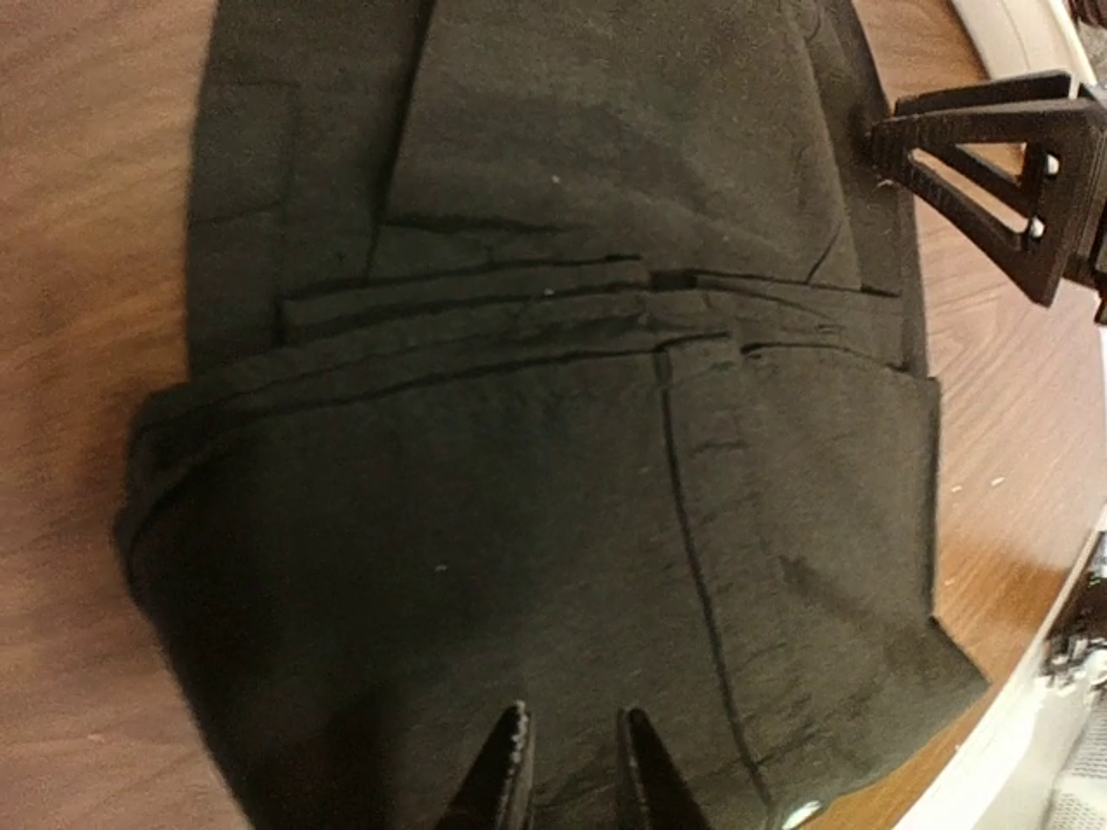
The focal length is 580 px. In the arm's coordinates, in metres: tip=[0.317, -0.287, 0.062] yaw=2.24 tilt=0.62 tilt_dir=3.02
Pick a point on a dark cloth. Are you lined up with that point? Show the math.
Dark cloth: at (550, 419)
Where the gripper would land, going straight down: (487, 649)
Offset right in the picture ≈ 0.015 m
Offset up in the picture ≈ 0.057 m
Picture right, in the arm's axes = (cos(yaw), sin(yaw)) = (cos(2.24), sin(2.24)) = (-0.620, 0.784)
Picture up, in the arm's axes = (-sin(yaw), cos(yaw)) = (-0.784, -0.620)
Move = offset right · picture right + offset up · picture up = 0.015 · (-0.620, 0.784) + 0.057 · (-0.784, -0.620) = (-0.054, -0.024) m
New position = tip + move = (0.317, -0.287) + (-0.054, -0.024) = (0.263, -0.311) m
Length of the move = √((-0.054)² + (-0.024)²) = 0.059 m
Lined up (within 0.02 m)? 0.059 ≥ 0.02, so no
